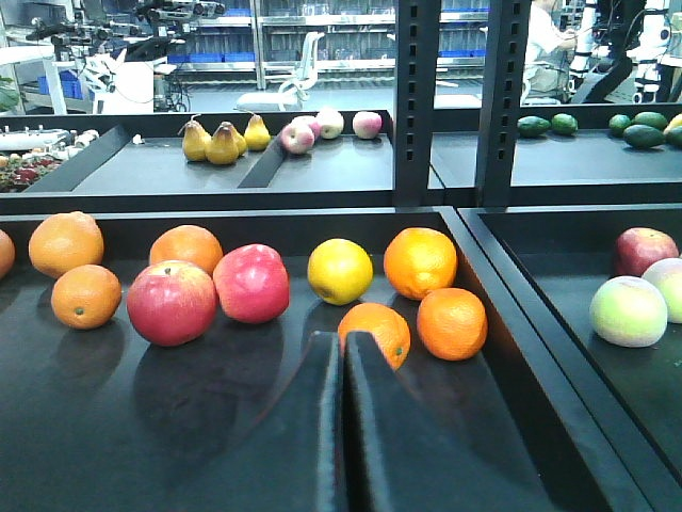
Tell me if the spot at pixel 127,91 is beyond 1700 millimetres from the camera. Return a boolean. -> True
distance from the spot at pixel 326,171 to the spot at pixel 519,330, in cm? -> 78.5
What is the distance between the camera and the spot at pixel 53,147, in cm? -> 129.6
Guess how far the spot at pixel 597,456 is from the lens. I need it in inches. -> 14.2
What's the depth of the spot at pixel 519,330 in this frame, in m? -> 0.502
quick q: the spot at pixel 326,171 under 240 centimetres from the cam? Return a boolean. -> True
